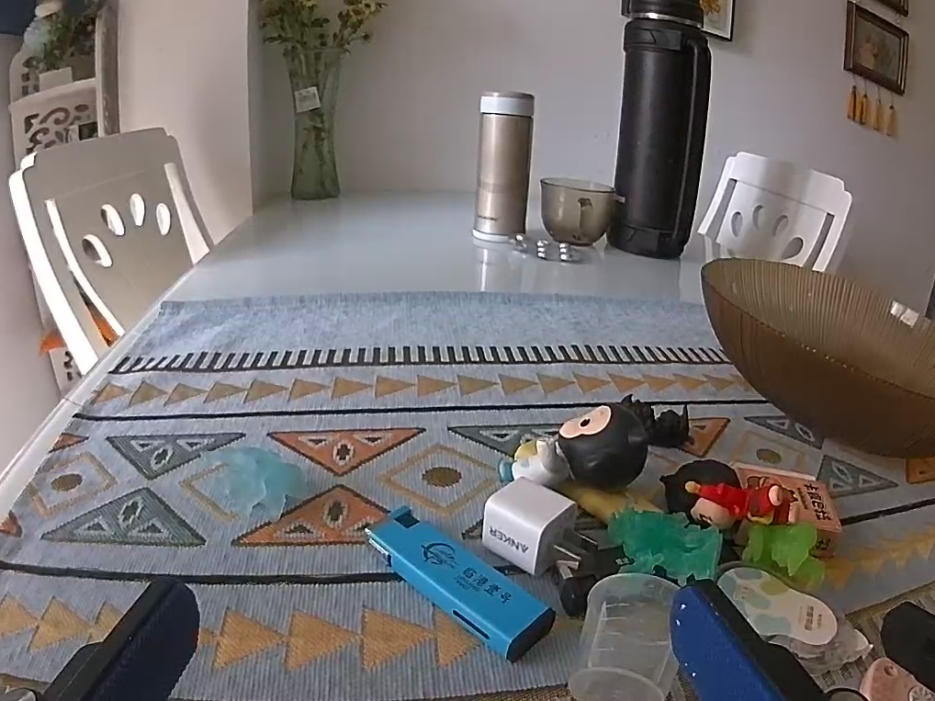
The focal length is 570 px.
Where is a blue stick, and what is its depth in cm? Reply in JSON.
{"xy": [460, 583], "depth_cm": 19.9}
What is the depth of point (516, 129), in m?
0.626
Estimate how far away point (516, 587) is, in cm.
19.8
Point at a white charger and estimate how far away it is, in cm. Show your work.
Location: (527, 524)
Endpoints: (486, 500), (557, 541)
Size in the image = √((557 − 486)² + (541 − 500)²) = 82 px
Real size ≈ 3.2 cm
Depth = focal length × real size ÷ size in the image = 570 × 3.2 ÷ 82 = 22.2 cm
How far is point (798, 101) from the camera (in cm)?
95.3
